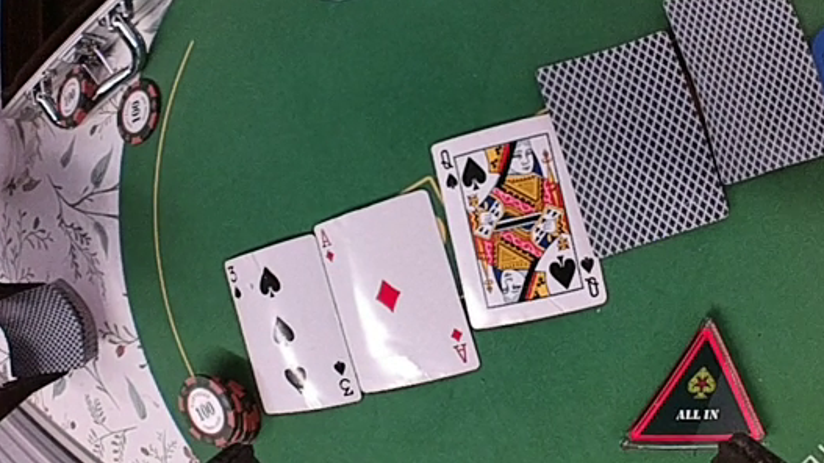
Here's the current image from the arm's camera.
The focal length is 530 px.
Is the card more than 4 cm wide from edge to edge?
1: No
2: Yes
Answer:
2
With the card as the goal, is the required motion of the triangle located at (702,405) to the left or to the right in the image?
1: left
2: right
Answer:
1
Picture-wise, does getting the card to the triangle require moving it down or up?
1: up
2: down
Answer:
2
